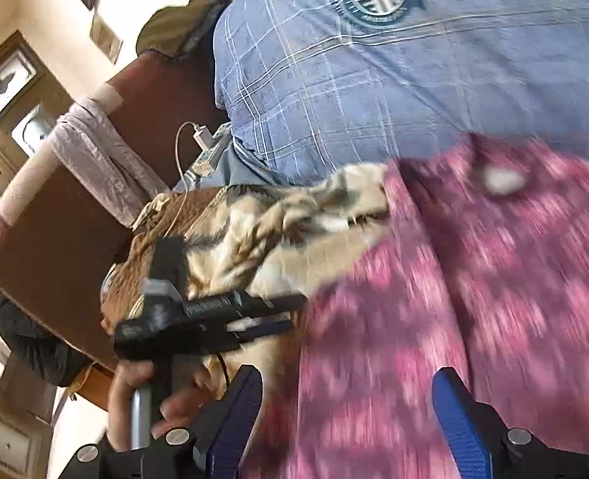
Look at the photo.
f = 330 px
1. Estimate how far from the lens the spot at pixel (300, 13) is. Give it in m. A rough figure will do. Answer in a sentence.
Seen from the camera, the spot at pixel (300, 13) lies at a depth of 0.45 m.
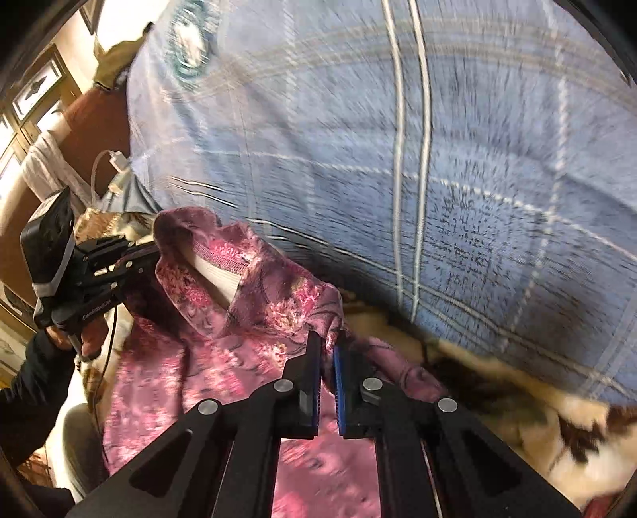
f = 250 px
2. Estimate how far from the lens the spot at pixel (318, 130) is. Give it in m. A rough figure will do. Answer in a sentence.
Seen from the camera, the spot at pixel (318, 130) lies at a depth of 0.14 m.
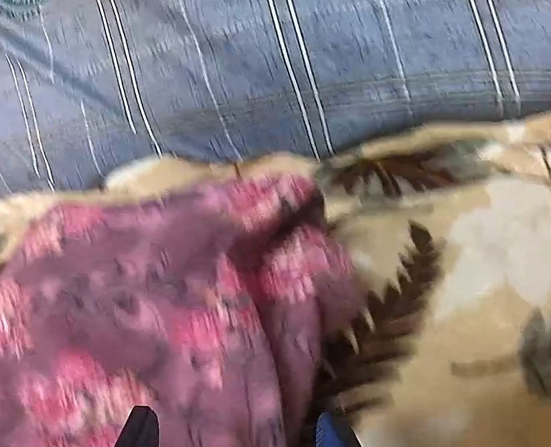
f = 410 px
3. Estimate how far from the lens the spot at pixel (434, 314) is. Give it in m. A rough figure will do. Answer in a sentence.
Seen from the camera, the spot at pixel (434, 314) lies at a depth of 0.20 m.
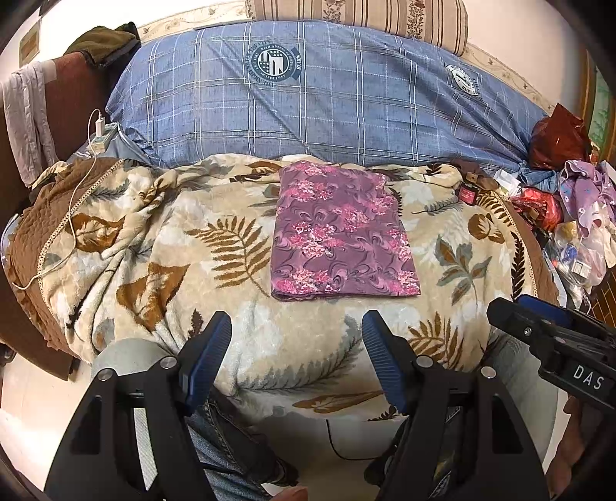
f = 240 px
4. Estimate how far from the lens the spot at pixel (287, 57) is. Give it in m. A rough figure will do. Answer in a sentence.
Seen from the camera, the spot at pixel (287, 57) lies at a depth of 0.45 m.
